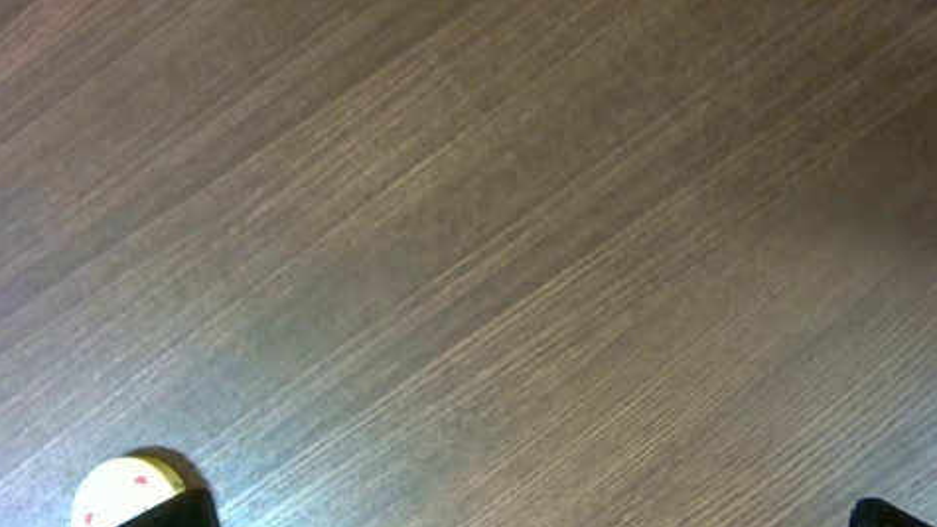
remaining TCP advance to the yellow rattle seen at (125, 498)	13.7 centimeters
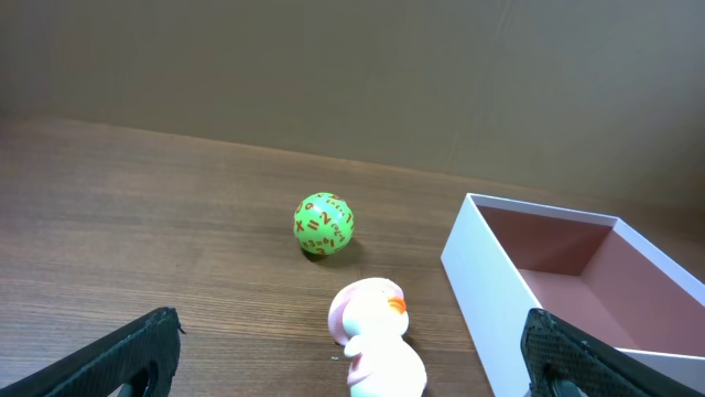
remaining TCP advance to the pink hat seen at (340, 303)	14.9 centimeters
